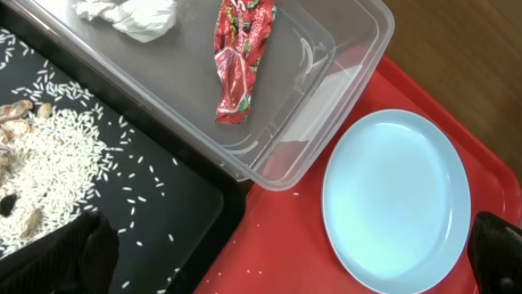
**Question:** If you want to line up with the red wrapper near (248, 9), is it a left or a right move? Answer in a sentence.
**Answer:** In this image, the red wrapper near (248, 9) sits on the gripper's left.

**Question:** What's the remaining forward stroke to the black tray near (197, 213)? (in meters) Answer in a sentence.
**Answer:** Projected onto the approach axis, the distance from the fingertips to the black tray near (197, 213) comes to 0.172 m.

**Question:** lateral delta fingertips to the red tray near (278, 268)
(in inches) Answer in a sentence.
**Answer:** Measured left/right from the fingertips, the red tray near (278, 268) sits 0.5 in left.

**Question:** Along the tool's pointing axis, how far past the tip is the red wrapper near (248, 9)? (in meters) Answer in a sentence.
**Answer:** Ignoring sideways offset, the red wrapper near (248, 9) is ahead of the fingertips along the approach axis by 0.294 m.

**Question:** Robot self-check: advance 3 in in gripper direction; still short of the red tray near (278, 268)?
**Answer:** Yes.

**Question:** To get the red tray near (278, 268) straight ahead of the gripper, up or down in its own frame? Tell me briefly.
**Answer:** It's down in the gripper's frame.

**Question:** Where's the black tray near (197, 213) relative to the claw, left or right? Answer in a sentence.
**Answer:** Measured against the claw, the black tray near (197, 213) lies left.

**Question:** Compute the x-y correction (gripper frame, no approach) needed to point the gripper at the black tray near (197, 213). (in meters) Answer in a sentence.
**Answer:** It's 0.082 m left and 0.156 m down in the gripper's frame.

